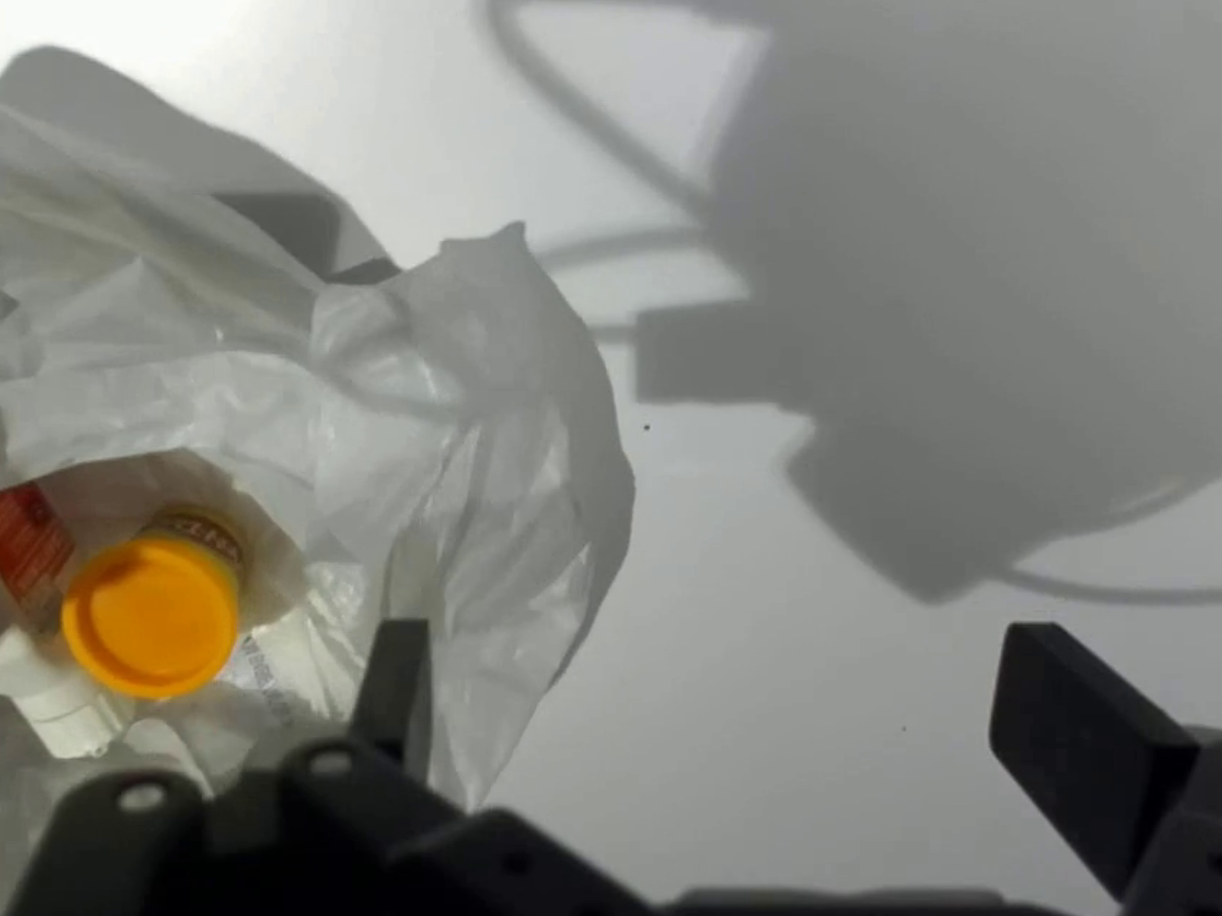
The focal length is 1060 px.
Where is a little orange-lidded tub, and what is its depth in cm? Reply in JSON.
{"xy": [153, 610], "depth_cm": 31.7}
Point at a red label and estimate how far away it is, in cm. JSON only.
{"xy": [20, 540], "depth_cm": 32.4}
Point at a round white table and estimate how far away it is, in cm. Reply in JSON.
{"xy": [774, 680], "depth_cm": 42.0}
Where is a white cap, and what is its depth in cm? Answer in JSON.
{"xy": [65, 701], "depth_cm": 33.6}
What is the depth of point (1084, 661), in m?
0.14
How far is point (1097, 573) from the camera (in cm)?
39.8
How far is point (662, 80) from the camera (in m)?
0.31
